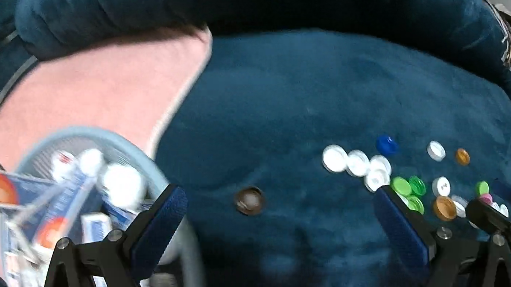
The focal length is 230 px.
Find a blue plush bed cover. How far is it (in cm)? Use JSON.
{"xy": [283, 98], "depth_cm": 34.4}
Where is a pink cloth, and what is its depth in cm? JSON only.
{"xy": [100, 98], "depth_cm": 27.8}
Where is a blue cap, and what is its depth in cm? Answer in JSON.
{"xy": [387, 143], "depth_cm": 29.3}
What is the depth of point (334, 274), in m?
0.191
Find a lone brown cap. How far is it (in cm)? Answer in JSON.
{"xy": [249, 199], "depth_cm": 22.3}
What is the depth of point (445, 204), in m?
0.238
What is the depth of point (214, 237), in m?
0.201
